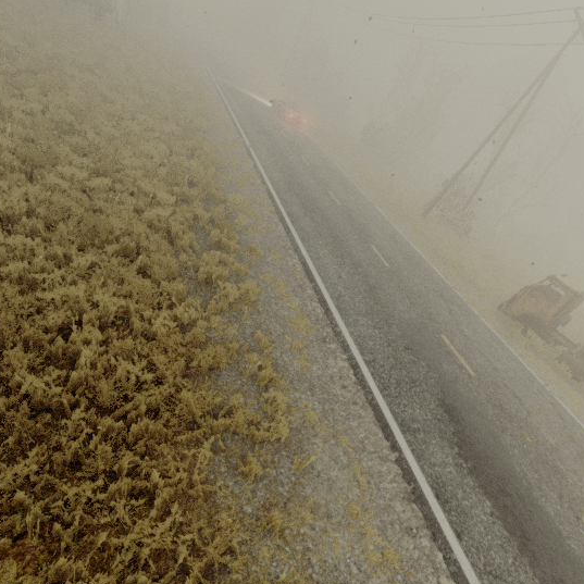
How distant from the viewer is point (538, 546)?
18.8 ft

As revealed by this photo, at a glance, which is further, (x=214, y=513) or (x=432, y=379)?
(x=432, y=379)

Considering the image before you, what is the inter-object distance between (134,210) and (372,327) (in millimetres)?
7022

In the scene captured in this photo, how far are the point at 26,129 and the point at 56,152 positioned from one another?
4.74ft

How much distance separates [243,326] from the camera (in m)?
7.38

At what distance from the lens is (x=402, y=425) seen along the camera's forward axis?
6759mm

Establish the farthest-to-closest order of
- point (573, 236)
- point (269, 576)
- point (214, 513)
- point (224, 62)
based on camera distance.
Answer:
point (224, 62), point (573, 236), point (214, 513), point (269, 576)

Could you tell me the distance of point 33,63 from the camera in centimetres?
1373

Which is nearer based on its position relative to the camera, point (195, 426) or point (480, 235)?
point (195, 426)

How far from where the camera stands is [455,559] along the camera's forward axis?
5074 mm

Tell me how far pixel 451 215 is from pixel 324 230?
531 inches

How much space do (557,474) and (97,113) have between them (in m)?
17.0

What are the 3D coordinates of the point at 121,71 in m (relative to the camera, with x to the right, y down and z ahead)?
(-9.12, -11.84, 19.00)

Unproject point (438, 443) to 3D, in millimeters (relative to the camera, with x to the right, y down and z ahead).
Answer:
(2891, 2963, 6728)

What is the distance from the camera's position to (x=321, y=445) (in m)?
5.85

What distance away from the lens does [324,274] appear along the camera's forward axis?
1041cm

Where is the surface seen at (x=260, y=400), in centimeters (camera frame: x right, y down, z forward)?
(-54, 189, 607)

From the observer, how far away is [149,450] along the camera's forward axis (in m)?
4.85

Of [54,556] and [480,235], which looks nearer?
[54,556]

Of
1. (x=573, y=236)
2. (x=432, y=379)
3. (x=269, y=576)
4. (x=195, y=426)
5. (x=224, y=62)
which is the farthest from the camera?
(x=224, y=62)
